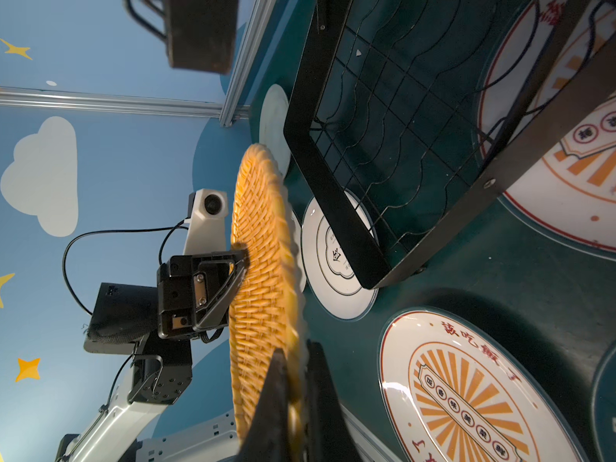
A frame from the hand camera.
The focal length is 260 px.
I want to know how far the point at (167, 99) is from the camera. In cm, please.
Roughly 74.7 cm.
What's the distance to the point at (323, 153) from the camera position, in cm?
45.1 cm from the camera.
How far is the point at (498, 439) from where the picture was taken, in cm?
About 25.7 cm from the camera.
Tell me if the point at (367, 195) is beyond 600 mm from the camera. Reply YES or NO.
NO
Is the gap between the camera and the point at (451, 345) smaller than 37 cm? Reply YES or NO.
YES
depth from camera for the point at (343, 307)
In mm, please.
436 mm or so.
